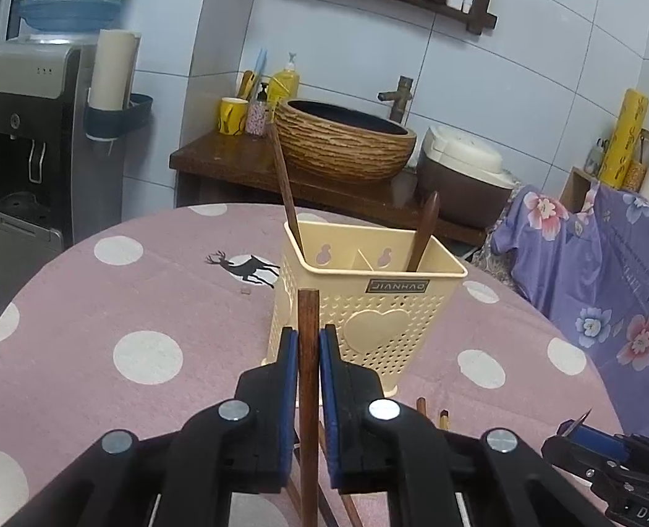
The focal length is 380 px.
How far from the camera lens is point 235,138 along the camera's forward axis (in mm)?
1070

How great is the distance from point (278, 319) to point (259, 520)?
16.8 centimetres

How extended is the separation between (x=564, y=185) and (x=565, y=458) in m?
1.41

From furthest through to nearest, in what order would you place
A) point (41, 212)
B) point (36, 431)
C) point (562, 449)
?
1. point (41, 212)
2. point (36, 431)
3. point (562, 449)

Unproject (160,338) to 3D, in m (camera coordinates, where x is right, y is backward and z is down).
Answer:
(-0.167, -0.357, 0.078)

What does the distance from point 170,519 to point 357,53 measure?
4.215ft

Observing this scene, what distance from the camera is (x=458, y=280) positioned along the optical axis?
294 mm

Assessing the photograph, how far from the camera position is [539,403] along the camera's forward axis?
399mm

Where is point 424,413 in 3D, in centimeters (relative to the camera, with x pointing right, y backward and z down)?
(10.2, -35.4, 15.2)

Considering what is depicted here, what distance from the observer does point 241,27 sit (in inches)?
39.93

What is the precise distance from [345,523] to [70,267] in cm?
41.6

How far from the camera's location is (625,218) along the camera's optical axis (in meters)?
0.89

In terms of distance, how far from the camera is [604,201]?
100.6 cm

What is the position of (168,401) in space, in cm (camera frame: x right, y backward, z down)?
(-13.6, -29.9, 12.3)

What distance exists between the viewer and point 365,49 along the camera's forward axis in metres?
1.09

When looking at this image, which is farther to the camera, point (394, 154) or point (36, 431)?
point (394, 154)

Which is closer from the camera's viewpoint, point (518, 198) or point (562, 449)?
point (562, 449)

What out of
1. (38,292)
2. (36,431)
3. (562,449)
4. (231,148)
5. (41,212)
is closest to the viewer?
(562,449)

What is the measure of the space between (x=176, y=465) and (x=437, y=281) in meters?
0.26

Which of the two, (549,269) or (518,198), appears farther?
(518,198)

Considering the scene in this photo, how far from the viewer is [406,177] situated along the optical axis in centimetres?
110.4

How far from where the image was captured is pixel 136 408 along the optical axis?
0.918 feet

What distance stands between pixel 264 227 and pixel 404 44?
87.4cm
